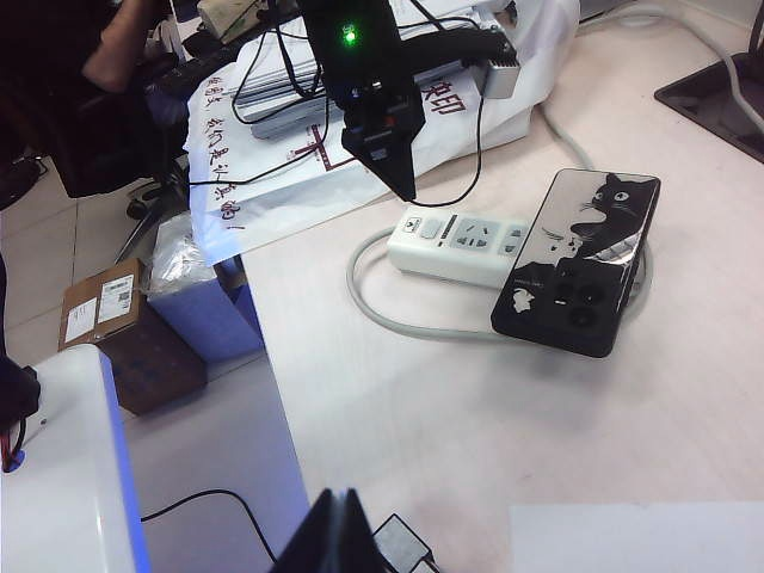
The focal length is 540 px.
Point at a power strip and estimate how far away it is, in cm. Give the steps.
Position in the image: (442, 244)
Endpoints: (392, 233), (516, 255)
Apparent span = √((516 − 392)² + (255 − 233)²) = 126 px
Physical span ≈ 11.1 cm
Distance from the camera = focal length × physical span ÷ apparent span = 540 × 11.1 ÷ 126 = 47.6 cm
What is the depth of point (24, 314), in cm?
214.3
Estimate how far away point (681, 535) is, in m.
0.305
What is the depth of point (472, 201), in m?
0.531
